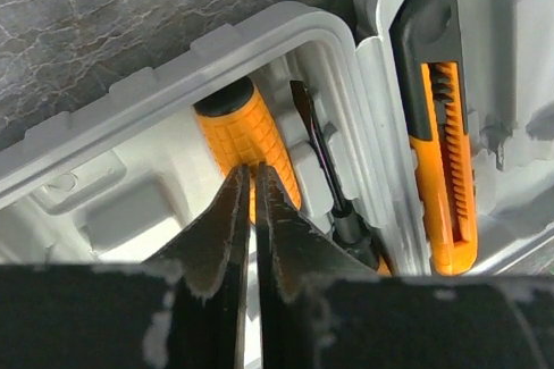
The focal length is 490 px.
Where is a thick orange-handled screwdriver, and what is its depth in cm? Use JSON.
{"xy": [235, 119], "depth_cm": 12.9}
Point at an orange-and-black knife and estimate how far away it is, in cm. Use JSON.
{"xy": [426, 31], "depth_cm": 15.2}
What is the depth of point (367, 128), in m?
0.161
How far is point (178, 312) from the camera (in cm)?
3.6
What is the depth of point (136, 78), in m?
0.137
